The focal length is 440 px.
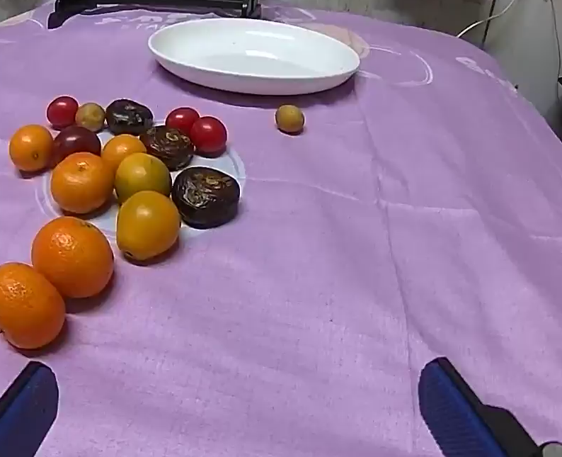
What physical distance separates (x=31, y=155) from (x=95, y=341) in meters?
0.17

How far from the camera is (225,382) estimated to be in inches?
7.30

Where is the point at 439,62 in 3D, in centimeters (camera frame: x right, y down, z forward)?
(24.4, -25.0, 59.6)

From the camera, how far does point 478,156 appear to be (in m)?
0.39

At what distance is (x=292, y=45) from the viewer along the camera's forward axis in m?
0.56

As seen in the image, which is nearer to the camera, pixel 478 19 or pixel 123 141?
pixel 123 141

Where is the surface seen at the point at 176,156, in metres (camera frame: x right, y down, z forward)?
(-0.077, -0.053, 0.313)

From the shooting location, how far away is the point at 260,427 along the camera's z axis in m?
0.17

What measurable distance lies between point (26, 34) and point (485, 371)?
73.1 centimetres

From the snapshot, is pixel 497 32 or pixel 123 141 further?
pixel 497 32

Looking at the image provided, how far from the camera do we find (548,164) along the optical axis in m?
0.41

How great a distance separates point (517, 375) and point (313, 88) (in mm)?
327

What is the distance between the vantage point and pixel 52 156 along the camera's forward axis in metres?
0.29

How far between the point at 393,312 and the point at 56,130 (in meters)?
0.32

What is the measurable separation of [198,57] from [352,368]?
447mm

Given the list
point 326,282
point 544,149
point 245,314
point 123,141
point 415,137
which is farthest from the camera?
point 544,149

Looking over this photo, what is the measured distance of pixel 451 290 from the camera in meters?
0.25

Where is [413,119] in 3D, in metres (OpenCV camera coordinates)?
(0.140, -0.114, 0.433)

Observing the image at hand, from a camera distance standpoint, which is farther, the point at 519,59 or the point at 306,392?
the point at 519,59

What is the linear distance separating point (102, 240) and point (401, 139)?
0.29 meters

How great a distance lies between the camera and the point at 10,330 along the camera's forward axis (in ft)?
0.54

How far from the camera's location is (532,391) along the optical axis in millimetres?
195

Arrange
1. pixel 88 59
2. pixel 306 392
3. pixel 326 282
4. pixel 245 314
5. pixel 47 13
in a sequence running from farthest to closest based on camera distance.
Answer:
1. pixel 47 13
2. pixel 88 59
3. pixel 326 282
4. pixel 245 314
5. pixel 306 392
